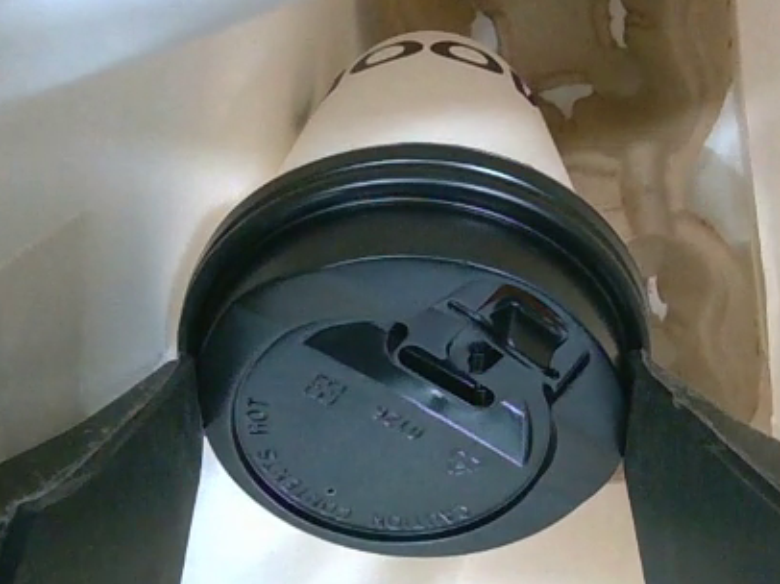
A grasp on the black lid requires a jaw opening of about 7.3 cm.
The estimated depth of the black lid from the camera is 12.6 cm.
